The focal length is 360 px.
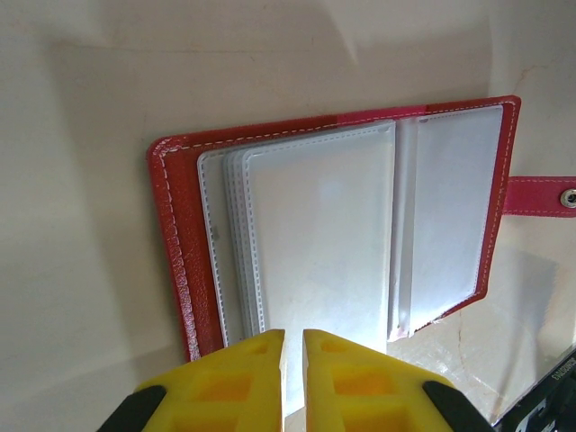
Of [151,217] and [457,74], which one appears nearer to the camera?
[151,217]

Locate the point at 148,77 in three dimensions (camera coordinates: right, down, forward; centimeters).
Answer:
(-3.3, -3.2, 8.1)

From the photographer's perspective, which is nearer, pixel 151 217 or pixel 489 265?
pixel 151 217

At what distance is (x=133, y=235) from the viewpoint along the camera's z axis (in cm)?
8.9

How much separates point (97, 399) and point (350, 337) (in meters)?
0.083

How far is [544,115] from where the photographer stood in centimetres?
18.8

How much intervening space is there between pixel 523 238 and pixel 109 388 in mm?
230

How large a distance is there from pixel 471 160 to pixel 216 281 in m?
0.115

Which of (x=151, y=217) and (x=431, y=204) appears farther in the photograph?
(x=431, y=204)

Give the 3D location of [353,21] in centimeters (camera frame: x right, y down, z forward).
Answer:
(2.0, -5.9, 10.7)

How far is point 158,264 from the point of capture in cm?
9.5

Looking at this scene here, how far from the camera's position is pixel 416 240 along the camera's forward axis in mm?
141

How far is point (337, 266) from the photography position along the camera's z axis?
11.6 centimetres

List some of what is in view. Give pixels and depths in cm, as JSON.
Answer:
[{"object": "card holder", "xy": [181, 234], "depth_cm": 9.0}, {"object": "counter", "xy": [81, 107], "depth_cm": 7.6}]

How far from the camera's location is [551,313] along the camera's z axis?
28.4 centimetres

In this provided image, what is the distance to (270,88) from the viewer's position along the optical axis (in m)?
0.099

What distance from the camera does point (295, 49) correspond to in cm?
9.9

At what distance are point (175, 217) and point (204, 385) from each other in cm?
4.0
